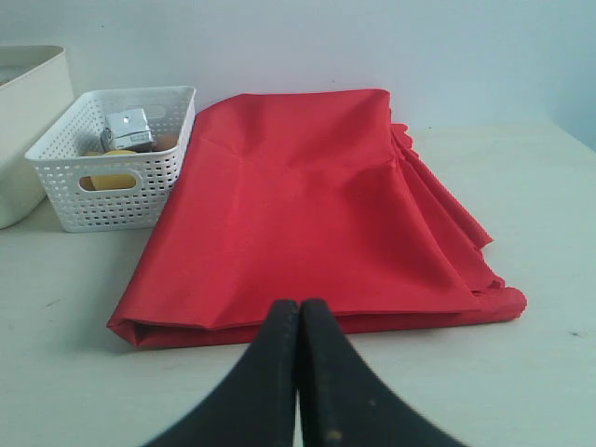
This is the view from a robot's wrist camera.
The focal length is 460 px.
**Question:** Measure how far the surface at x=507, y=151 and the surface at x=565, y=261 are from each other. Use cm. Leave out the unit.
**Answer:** 23.8

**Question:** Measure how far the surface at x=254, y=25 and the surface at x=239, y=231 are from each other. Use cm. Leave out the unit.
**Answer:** 30.5

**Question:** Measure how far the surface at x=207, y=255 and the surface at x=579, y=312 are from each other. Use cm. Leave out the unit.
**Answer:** 31.2

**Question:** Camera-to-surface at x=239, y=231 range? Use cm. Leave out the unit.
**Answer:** 45.7

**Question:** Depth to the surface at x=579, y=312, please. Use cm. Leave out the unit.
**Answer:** 36.9

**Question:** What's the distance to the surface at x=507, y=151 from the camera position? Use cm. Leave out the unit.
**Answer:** 62.3

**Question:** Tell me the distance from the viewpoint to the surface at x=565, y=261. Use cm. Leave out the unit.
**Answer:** 42.4

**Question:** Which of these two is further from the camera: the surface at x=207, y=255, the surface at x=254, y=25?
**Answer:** surface at x=254, y=25

